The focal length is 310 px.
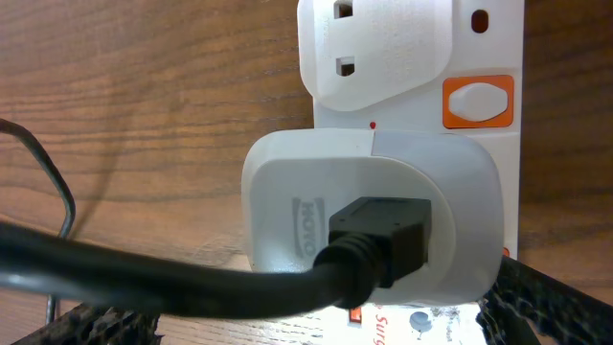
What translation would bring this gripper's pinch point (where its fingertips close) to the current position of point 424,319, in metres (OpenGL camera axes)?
(0.042, -0.016, -0.011)

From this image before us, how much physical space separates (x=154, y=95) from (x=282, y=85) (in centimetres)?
7.5

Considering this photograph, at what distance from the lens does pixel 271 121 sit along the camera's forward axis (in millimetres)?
145

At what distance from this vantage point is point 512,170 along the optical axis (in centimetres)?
9.6

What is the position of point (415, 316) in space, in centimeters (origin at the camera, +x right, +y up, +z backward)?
(3.8, -5.0, -10.6)

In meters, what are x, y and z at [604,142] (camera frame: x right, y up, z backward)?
(0.101, 0.010, -0.104)

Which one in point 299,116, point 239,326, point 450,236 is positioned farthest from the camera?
point 239,326

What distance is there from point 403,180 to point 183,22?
0.141m

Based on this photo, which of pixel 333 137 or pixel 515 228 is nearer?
pixel 333 137

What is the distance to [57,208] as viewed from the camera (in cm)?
20.5

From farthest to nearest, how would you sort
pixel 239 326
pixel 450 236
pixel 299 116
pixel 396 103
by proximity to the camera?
1. pixel 239 326
2. pixel 299 116
3. pixel 396 103
4. pixel 450 236

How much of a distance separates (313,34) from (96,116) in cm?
15.1

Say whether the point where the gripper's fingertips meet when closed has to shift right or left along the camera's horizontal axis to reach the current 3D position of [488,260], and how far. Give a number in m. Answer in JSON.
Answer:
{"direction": "right", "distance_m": 0.042}

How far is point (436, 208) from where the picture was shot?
6.8cm

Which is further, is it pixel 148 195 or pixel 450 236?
pixel 148 195

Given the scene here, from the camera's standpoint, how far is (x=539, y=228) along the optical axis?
113 millimetres

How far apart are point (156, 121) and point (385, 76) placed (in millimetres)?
127

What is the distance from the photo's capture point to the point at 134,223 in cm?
18.2

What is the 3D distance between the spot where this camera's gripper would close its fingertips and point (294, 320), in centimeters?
7.0

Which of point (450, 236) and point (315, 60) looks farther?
point (315, 60)

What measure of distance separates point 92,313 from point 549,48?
0.155m

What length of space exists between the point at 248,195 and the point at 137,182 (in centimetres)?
12.1

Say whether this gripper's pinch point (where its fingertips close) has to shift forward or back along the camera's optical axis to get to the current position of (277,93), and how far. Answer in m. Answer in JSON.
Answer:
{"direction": "forward", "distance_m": 0.048}

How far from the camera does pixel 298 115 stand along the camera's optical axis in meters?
0.140

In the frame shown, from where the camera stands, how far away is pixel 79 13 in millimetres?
178

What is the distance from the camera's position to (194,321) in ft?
0.577

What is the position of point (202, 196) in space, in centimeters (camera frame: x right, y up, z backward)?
(-5.3, -1.4, -16.3)
